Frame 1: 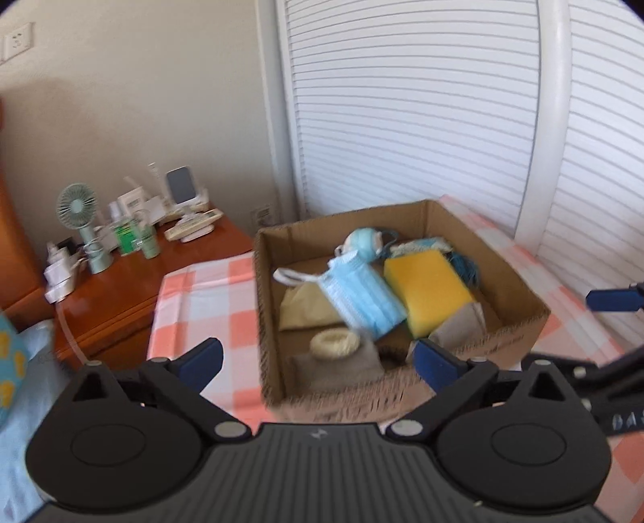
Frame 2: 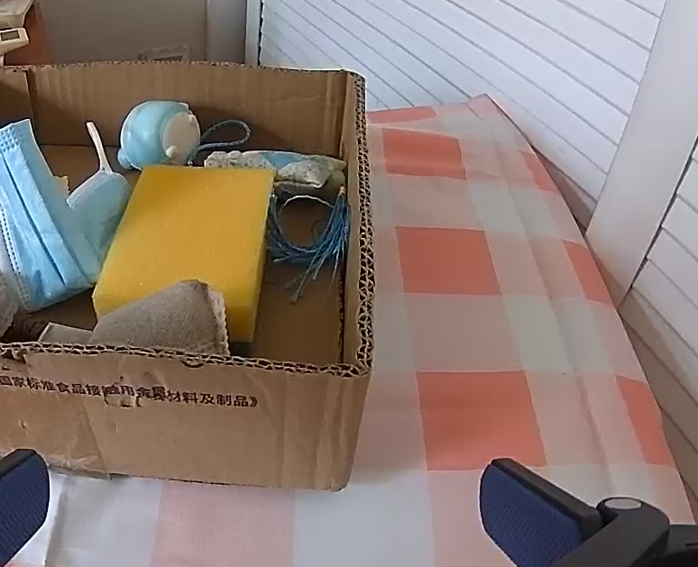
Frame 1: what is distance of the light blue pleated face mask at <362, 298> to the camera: ~0.264 m
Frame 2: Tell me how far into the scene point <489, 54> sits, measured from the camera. ~0.538 m
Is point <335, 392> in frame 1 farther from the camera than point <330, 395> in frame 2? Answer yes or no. no
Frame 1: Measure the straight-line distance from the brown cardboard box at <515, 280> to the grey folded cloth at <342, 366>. ~0.186 m
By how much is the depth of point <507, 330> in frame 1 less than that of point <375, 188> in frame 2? 0.230 m
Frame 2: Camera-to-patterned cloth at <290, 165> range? ~0.352 m
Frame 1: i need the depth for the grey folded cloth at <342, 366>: ~0.244 m
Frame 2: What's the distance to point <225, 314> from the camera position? ~0.271 m
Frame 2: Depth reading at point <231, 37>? ~1.023 m
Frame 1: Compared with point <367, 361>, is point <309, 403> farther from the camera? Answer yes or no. no
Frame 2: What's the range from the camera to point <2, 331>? ~0.266 m
